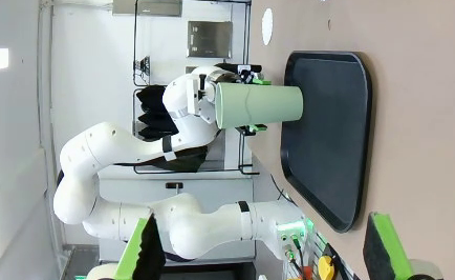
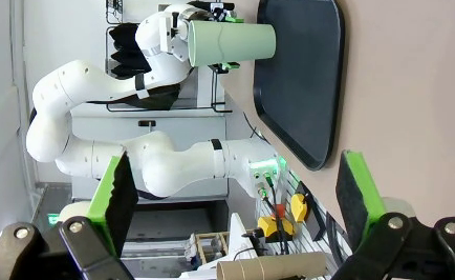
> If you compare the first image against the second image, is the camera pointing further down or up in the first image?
Up
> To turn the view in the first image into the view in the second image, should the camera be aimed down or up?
Down
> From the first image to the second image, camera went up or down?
Down
